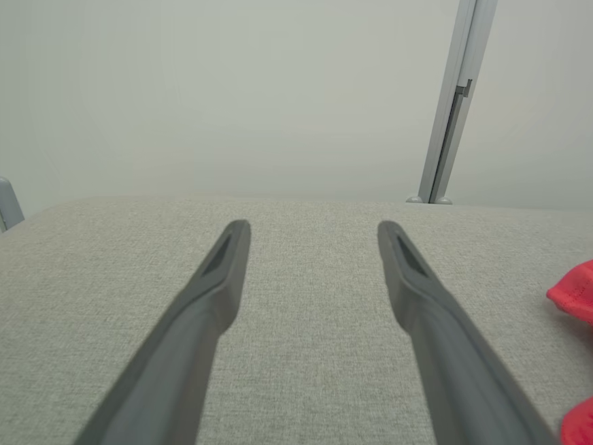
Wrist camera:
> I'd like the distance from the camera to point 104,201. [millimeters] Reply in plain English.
The distance from the camera to point 104,201 is 474 mm.
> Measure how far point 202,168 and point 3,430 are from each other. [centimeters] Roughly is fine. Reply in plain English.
The 3D distance between point 202,168 and point 3,430 comes to 60 cm.
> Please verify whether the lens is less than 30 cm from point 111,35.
no
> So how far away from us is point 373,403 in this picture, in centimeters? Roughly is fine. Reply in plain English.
Point 373,403 lies at roughly 20 cm from the camera.
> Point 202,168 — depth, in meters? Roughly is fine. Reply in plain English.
In this image, the depth of point 202,168 is roughly 0.75 m.
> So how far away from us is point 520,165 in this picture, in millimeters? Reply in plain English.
Relative to the camera, point 520,165 sits at a depth of 689 mm.
